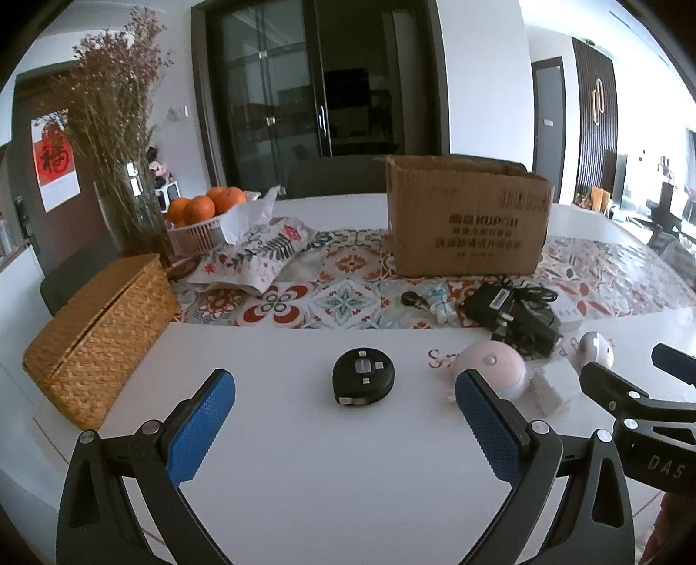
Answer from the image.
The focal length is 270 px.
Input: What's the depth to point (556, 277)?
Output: 34.0 centimeters
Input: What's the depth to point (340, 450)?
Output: 18.6 centimeters
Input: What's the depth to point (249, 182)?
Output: 169.7 centimeters
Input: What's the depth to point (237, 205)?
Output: 35.0 centimeters
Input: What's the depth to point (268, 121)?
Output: 142.7 centimeters
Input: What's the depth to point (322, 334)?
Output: 29.7 centimeters
